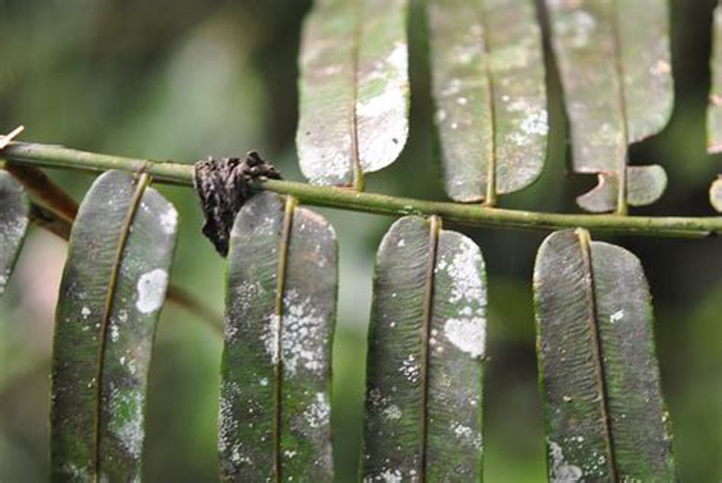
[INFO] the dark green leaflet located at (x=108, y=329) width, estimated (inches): 0.9
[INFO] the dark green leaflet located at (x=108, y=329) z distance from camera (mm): 342
